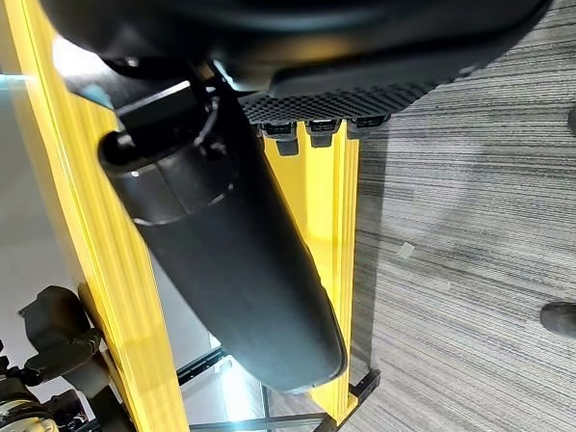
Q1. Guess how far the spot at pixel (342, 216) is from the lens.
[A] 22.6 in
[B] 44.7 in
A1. [A]

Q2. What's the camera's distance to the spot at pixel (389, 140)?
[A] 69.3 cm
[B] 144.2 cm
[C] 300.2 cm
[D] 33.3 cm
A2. [A]

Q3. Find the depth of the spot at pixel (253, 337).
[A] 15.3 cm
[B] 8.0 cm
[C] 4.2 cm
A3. [B]

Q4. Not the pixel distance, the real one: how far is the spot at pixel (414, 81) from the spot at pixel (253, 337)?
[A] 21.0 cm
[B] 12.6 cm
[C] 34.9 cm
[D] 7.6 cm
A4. [D]

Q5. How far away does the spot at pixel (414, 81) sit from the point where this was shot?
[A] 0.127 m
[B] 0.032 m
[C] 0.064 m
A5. [C]

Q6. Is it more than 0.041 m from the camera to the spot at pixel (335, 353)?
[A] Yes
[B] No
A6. [A]

